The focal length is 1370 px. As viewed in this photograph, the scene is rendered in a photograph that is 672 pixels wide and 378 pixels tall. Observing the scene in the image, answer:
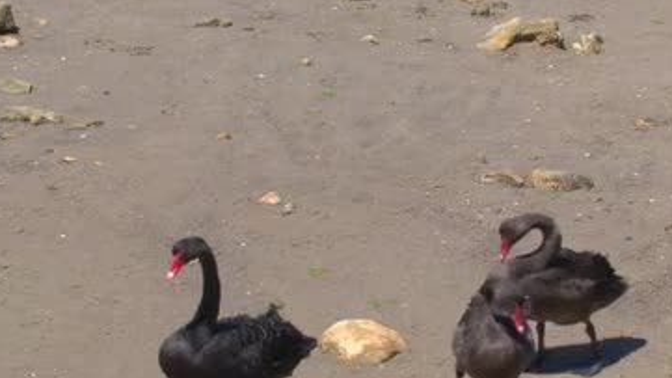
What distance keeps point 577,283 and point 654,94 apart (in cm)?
572

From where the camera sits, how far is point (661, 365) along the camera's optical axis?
9.56 metres

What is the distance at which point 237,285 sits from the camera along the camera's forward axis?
1088 centimetres

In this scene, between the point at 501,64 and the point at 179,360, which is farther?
the point at 501,64

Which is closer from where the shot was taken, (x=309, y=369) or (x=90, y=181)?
(x=309, y=369)

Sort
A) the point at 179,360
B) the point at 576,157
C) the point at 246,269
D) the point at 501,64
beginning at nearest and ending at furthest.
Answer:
the point at 179,360, the point at 246,269, the point at 576,157, the point at 501,64

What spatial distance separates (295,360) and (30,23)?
30.4 feet

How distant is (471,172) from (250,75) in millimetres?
3415

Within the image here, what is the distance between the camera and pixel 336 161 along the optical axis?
1323 cm

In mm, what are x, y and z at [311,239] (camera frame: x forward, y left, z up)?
(11713, 207, -429)

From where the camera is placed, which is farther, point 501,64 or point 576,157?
point 501,64

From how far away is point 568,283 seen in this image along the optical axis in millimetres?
9446

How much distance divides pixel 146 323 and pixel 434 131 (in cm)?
465

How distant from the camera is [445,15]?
17.2 metres

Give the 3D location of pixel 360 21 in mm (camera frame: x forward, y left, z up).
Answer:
(17011, -296, 2066)

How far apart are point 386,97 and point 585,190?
2.95m

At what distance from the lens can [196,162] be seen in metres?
13.1

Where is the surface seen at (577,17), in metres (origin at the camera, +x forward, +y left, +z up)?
(17.00, -2.96, 2.09)

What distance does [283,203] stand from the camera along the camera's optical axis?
12.3 metres

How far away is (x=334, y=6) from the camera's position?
17.5m

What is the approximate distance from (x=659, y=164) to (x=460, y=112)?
225cm

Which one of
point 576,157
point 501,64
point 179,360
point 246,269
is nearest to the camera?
point 179,360

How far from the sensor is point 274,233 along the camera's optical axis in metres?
11.8
